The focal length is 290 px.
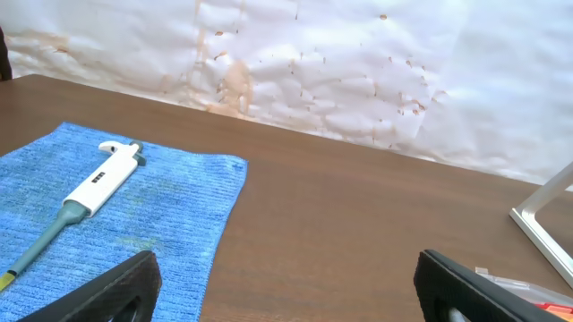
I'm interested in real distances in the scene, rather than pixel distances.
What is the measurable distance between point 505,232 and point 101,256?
560mm

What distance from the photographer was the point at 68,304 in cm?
6.6

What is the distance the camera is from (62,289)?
242mm

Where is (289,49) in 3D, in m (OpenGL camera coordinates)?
(0.019, 0.219, -0.565)

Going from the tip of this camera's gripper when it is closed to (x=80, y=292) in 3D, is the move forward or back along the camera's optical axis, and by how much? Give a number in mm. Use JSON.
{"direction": "back", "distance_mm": 25}

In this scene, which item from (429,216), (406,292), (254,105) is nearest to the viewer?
(406,292)

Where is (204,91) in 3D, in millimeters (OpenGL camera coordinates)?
(-160, 149, -613)

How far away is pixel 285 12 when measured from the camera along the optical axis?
0.538 meters

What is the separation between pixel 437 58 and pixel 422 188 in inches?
9.92

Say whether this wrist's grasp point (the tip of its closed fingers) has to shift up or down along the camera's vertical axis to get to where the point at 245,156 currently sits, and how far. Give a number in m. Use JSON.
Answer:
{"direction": "up", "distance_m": 0.044}

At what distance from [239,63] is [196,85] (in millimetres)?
104

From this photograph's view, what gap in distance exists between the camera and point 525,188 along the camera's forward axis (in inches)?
24.35

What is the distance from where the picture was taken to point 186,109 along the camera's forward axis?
60.7cm

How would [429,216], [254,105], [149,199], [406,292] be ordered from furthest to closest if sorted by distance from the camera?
[254,105] > [429,216] > [149,199] > [406,292]

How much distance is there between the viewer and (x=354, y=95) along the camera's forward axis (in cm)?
59.4

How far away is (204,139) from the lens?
1.682 feet

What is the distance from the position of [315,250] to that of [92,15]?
1.991 feet

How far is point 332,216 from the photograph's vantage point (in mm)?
401

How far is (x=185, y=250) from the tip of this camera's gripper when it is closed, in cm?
23.5

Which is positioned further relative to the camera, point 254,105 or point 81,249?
point 254,105

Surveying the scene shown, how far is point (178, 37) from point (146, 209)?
0.381m

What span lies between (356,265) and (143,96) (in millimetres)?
551

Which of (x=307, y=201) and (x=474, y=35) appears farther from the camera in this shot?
(x=474, y=35)

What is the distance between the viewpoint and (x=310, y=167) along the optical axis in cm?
50.6

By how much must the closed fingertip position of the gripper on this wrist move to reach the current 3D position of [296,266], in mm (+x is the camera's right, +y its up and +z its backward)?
(18, -78, -219)

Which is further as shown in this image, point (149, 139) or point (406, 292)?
point (149, 139)

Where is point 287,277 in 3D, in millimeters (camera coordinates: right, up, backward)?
(8, -120, -301)
